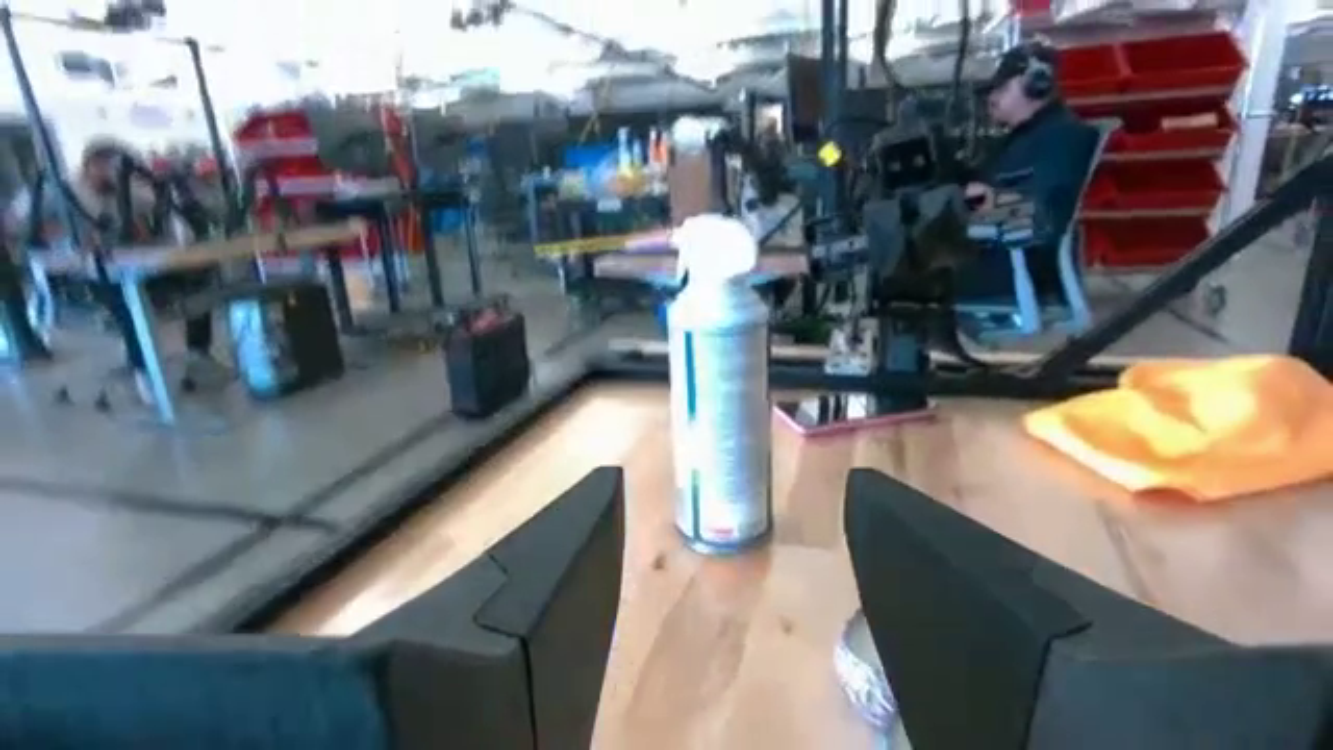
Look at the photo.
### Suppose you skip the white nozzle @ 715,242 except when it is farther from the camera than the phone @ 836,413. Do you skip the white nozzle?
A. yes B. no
A. yes

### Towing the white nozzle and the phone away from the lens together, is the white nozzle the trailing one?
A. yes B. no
A. yes

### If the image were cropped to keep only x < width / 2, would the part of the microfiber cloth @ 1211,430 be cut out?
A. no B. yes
B. yes

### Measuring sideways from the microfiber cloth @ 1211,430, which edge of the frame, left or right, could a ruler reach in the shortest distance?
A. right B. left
A. right

